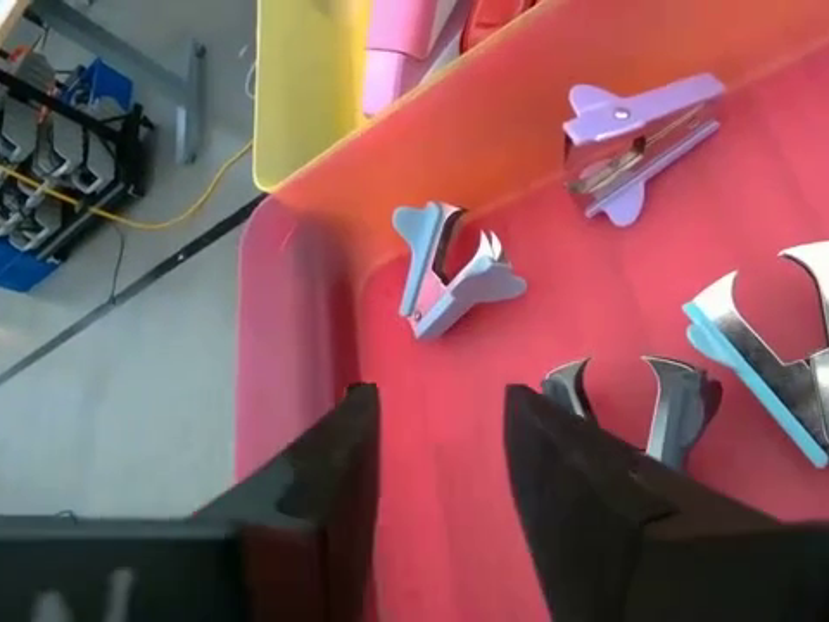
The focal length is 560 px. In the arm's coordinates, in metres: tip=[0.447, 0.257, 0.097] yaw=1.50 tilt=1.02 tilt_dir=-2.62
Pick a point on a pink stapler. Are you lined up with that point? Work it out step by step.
Pink stapler: at (415, 31)
Spot straight below the gripper: (637, 475)
Error right in the picture ≈ -0.038 m
Error up in the picture ≈ 0.179 m
Picture right, in the arm's axes = (cos(yaw), sin(yaw)) = (cos(1.50), sin(1.50)) = (0.071, 0.997)
Picture up, in the arm's axes = (-sin(yaw), cos(yaw)) = (-0.997, 0.071)
Move = error right · picture right + error up · picture up = -0.038 · (0.071, 0.997) + 0.179 · (-0.997, 0.071) = (-0.181, -0.025) m
New position = tip + move = (0.447, 0.257) + (-0.181, -0.025) = (0.266, 0.232) m
Distance to move = √((-0.181)² + (-0.025)²) = 0.183 m
Lined up (within 0.02 m)? 0.183 ≥ 0.02, so no
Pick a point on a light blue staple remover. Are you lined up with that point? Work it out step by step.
Light blue staple remover: at (826, 396)
Spot straight below the gripper: (637, 475)
Error right in the picture ≈ 0.054 m
Error up in the picture ≈ 0.013 m
Picture right, in the arm's axes = (cos(yaw), sin(yaw)) = (cos(1.50), sin(1.50)) = (0.071, 0.997)
Picture up, in the arm's axes = (-sin(yaw), cos(yaw)) = (-0.997, 0.071)
Move = error right · picture right + error up · picture up = 0.054 · (0.071, 0.997) + 0.013 · (-0.997, 0.071) = (-0.009, 0.055) m
New position = tip + move = (0.447, 0.257) + (-0.009, 0.055) = (0.438, 0.312) m
Distance to move = √((-0.009)² + 0.055²) = 0.056 m
Lined up (within 0.02 m)? 0.056 ≥ 0.02, so no
